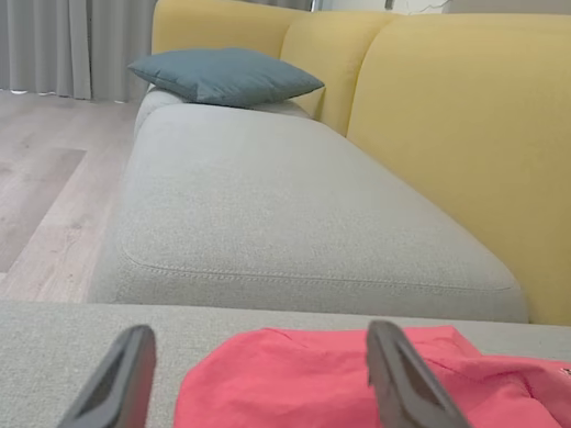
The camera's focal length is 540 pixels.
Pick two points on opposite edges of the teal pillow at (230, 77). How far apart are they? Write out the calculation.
Real span ≈ 57.6 cm
Opposite edges: (140, 77), (314, 77)
Apparent span = 314 - 140 = 174 px
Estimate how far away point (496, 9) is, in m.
1.450
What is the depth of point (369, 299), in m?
0.647
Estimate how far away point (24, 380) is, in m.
0.335
